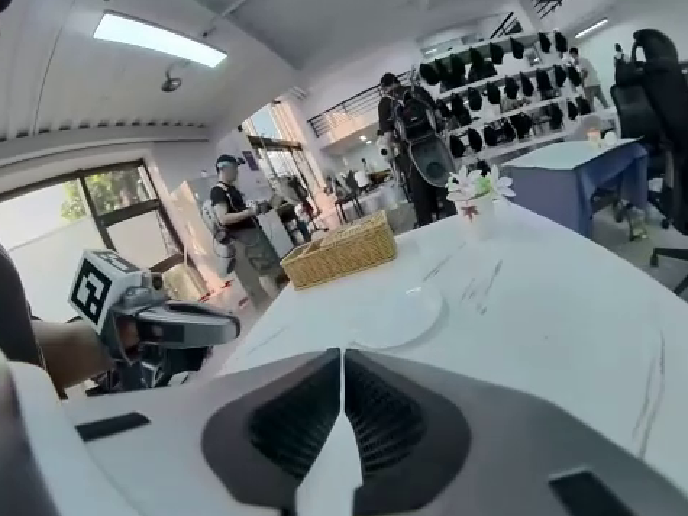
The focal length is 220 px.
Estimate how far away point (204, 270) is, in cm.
271.6
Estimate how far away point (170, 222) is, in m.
2.58
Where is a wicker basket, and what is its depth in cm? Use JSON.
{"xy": [364, 244], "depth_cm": 52.7}
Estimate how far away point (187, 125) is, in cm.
279.3
